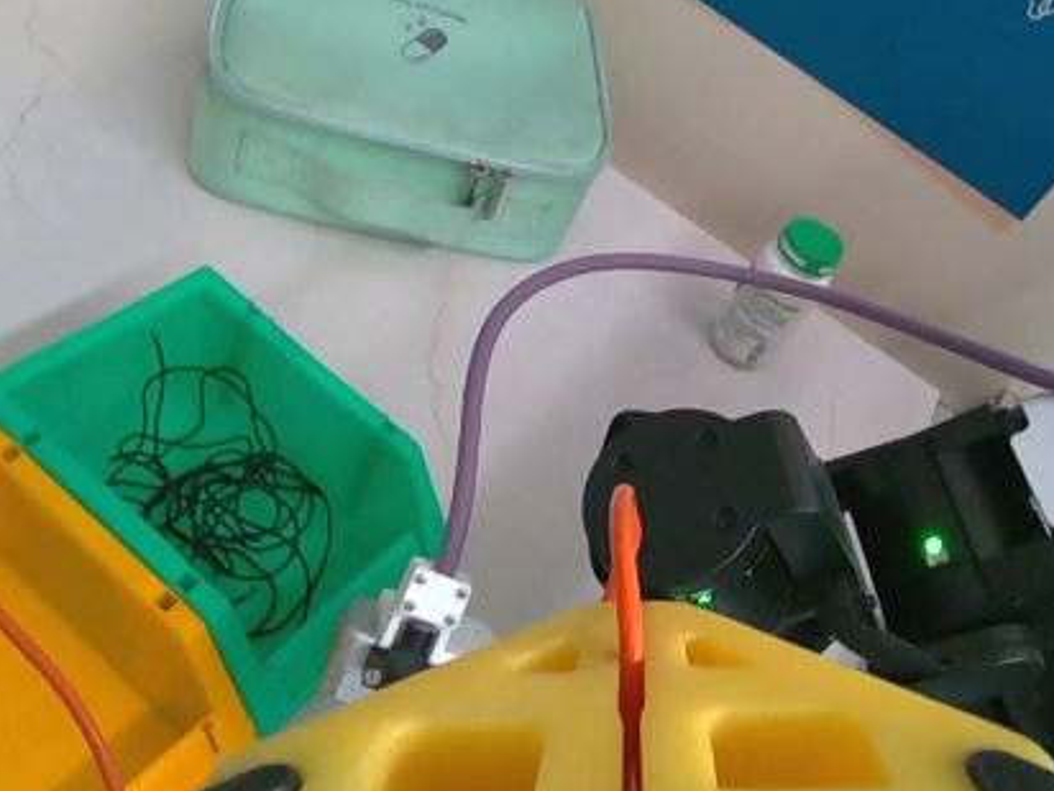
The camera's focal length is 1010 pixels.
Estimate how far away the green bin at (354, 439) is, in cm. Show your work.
Real size ≈ 11.7 cm
Edges: (133, 550), (336, 374)
Size in the image = sqrt((336 - 133)^2 + (550 - 374)^2) = 269 px
Distance = focal length * real size / size in the image = 1010 * 11.7 / 269 = 43.9 cm
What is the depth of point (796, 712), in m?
0.070
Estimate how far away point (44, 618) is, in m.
0.425
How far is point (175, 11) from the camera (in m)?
0.726
